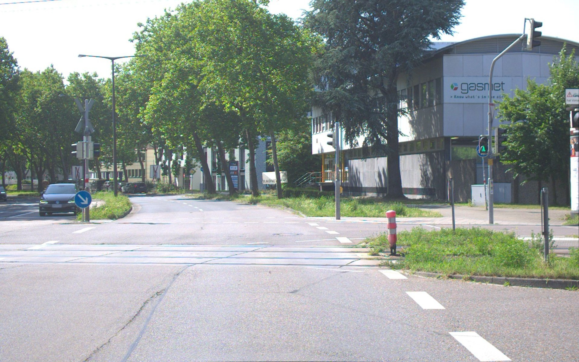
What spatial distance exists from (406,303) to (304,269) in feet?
14.9

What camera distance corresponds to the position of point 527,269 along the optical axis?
14133 millimetres

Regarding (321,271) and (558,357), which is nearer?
(558,357)

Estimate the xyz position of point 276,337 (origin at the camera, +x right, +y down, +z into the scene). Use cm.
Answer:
(-11, 147, 961)

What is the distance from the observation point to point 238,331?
9969 mm

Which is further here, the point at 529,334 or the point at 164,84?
the point at 164,84

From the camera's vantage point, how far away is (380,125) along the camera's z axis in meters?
58.9

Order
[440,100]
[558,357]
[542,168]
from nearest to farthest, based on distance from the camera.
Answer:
[558,357] → [542,168] → [440,100]

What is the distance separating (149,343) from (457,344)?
2.76m

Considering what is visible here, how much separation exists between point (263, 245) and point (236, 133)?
5499 cm

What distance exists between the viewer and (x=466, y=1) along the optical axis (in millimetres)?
60726

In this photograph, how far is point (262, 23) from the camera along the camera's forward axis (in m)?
55.4

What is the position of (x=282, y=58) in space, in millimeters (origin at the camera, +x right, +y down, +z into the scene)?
(-283, -6669, 58186)

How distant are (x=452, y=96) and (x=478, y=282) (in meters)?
46.8

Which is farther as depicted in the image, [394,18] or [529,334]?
[394,18]

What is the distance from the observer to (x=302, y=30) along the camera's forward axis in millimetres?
55778

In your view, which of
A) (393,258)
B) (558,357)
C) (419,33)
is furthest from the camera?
(419,33)

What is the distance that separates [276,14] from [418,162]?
16.9 metres

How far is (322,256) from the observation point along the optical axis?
1955 cm

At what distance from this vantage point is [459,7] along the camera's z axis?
5755cm

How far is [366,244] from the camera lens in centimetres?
2275

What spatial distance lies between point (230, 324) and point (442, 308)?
8.36 ft

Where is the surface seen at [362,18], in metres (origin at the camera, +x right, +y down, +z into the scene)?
(4.41, -9.33, 61.16)
